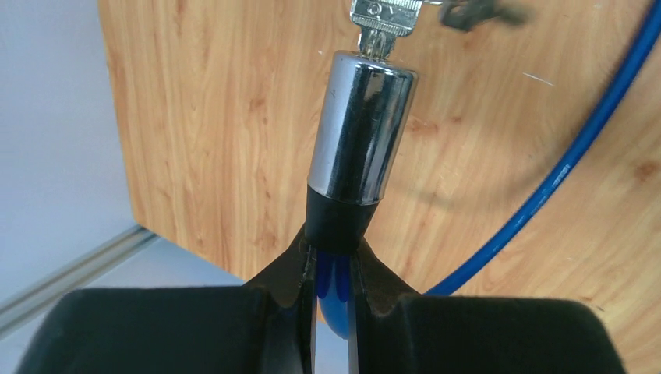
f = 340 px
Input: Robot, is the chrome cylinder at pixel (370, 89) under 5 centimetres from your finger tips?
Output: No
